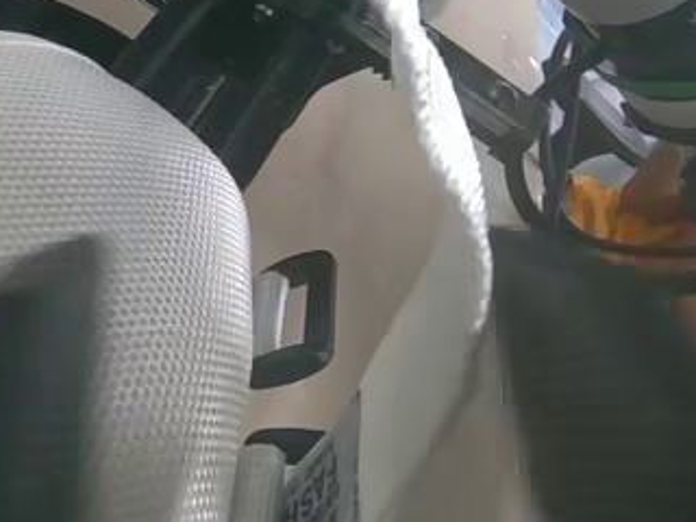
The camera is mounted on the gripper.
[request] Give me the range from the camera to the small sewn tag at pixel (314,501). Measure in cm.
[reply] around 11.7 centimeters
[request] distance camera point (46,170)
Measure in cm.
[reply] around 11.1 centimeters
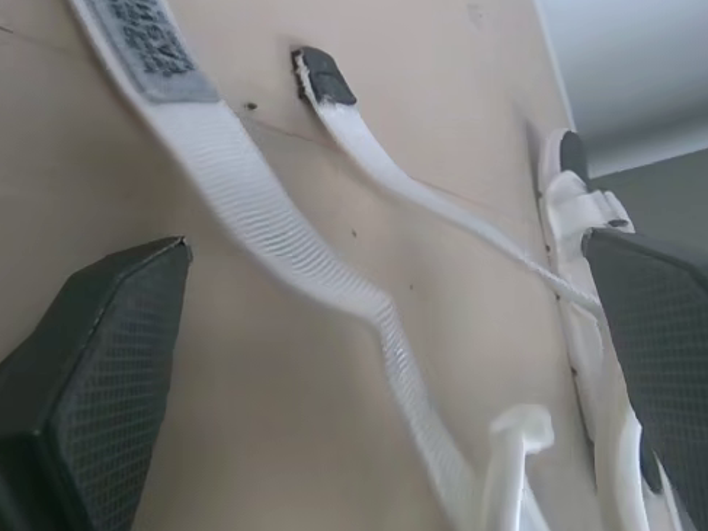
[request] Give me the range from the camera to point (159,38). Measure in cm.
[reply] around 10.3 centimeters
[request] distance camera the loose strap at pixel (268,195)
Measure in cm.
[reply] around 11.3 centimeters
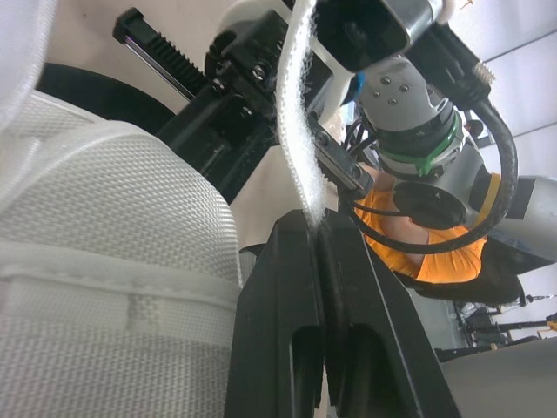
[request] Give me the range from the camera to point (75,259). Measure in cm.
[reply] around 6.9 centimeters
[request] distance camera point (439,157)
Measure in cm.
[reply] around 25.1 centimeters
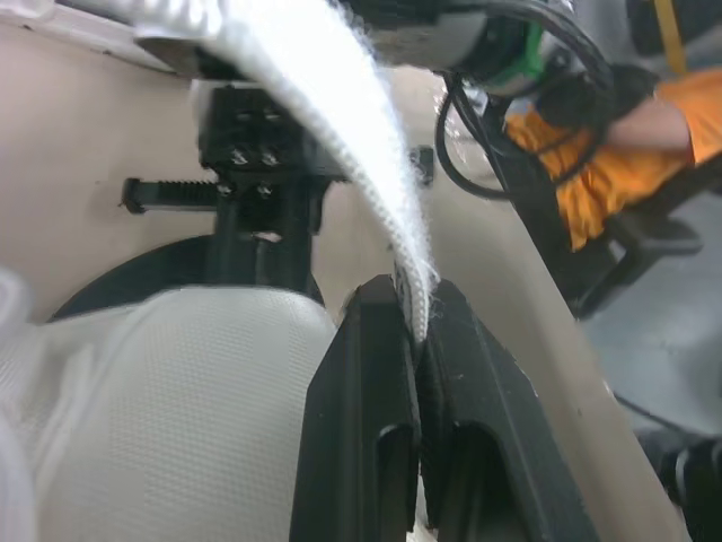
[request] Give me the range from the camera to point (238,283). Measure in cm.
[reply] around 14.6 centimeters
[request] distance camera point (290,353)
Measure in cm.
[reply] around 10.1 centimeters
